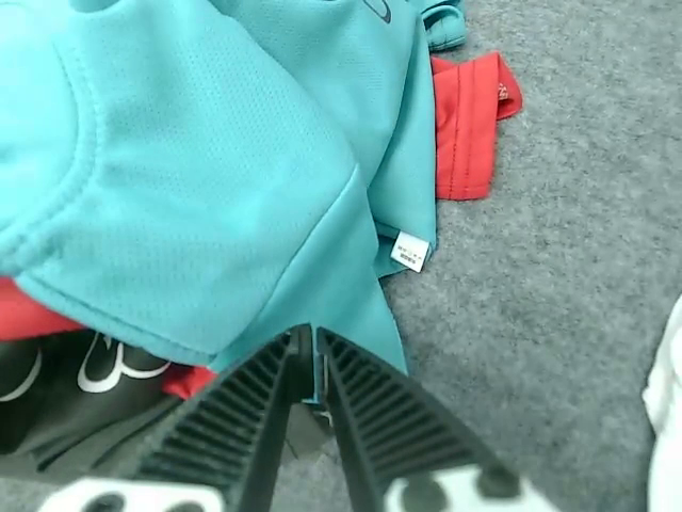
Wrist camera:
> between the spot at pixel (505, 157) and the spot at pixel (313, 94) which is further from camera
The spot at pixel (505, 157).
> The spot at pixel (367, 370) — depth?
11.1 cm.
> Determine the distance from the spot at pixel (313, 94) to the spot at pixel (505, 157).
10.6 cm.
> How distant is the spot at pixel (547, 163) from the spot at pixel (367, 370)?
17.0 cm.
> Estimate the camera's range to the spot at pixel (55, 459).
15.2 cm.
